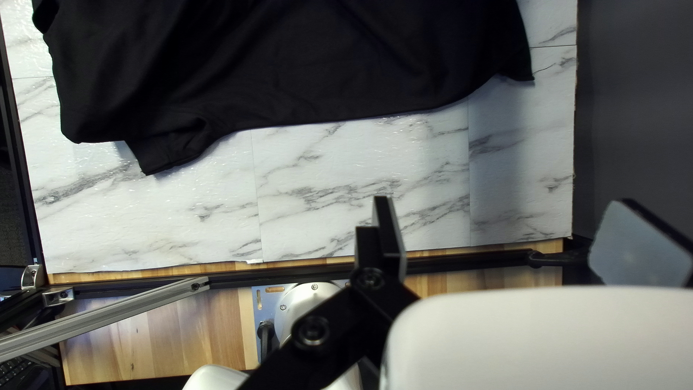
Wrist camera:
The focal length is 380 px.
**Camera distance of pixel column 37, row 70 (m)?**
About 0.505 m.

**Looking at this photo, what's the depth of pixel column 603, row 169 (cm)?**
54.5 cm, roughly.

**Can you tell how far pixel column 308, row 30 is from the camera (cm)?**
51.3 cm from the camera.

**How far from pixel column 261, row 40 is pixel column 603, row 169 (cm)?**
That's roughly 51.2 cm.

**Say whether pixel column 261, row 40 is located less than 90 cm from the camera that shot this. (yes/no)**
yes

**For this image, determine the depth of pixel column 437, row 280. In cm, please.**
57.8 cm.

